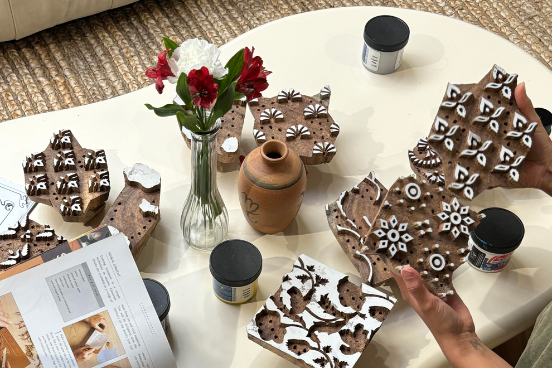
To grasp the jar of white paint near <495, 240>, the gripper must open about 6.0 centimetres.
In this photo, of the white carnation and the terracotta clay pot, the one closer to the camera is the white carnation.
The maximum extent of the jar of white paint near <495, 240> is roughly 8.8 centimetres.
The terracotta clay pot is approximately 8.9 centimetres in width.
